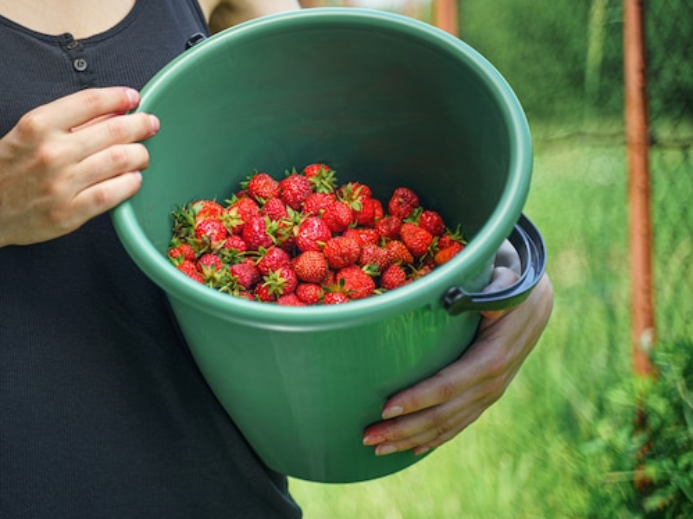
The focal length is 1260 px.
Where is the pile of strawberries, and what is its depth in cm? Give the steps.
Position in the image: (310, 240)
Opposite edges: (171, 240), (463, 237)
Size in pixels = sqrt((463 - 171)^2 + (240 - 237)^2) = 292 px
Actual size ≈ 20.9 cm
Depth = focal length * actual size / size in pixels = 1260 * 20.9 / 292 = 90.2 cm
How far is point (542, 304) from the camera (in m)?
0.845
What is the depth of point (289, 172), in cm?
94.7
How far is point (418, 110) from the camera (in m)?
0.883
